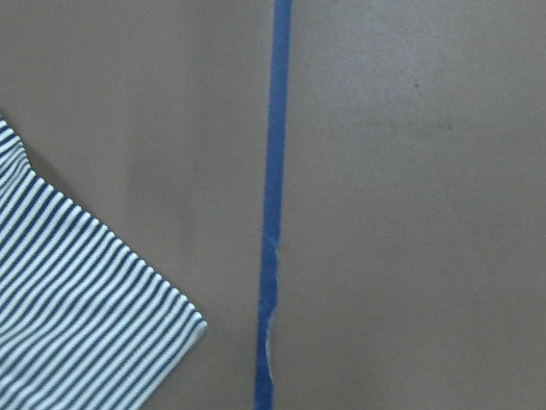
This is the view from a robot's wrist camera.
which farther the point at (476, 340) vs the point at (44, 176): the point at (44, 176)
3D distance between the point at (44, 176) and the point at (545, 113): 283 millimeters
point-to-point distance the point at (149, 131)–the point at (476, 340): 210 millimeters
lens-to-point at (331, 175) distance: 264 millimeters
distance the point at (279, 205) to the point at (192, 240): 52 millimeters
the point at (545, 113) depth value: 256 millimeters
